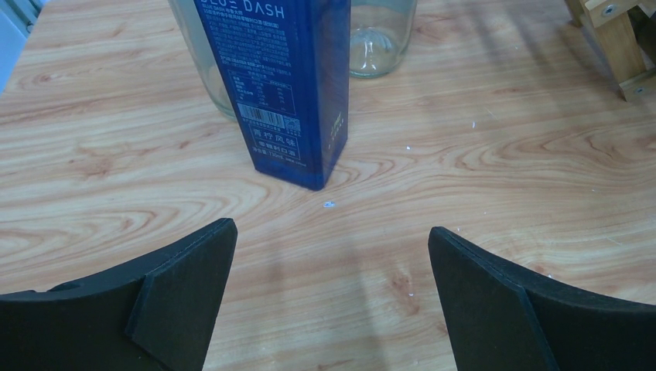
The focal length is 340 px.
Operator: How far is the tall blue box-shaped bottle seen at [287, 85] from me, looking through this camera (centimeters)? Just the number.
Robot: 17.2
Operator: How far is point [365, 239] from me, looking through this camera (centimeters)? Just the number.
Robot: 23.3
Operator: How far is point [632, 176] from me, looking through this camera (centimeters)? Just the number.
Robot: 25.6
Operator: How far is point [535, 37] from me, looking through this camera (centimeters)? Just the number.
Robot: 35.2
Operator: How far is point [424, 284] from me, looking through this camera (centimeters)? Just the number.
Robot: 21.5
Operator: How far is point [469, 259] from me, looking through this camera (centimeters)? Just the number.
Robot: 10.4
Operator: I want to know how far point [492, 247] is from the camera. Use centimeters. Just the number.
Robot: 22.7
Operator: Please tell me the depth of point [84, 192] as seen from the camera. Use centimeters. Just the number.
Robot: 25.7
